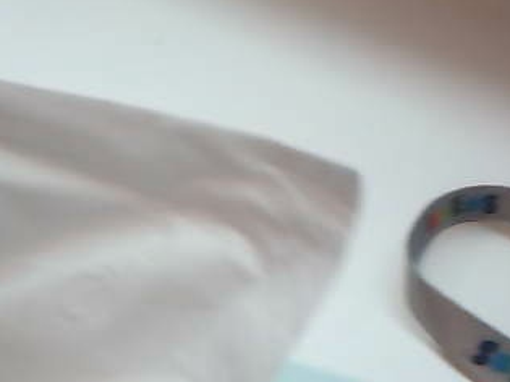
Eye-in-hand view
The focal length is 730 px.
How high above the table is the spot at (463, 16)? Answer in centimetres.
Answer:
It's 0.0 cm up.
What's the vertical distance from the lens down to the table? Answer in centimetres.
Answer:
The camera is at 18.0 cm.
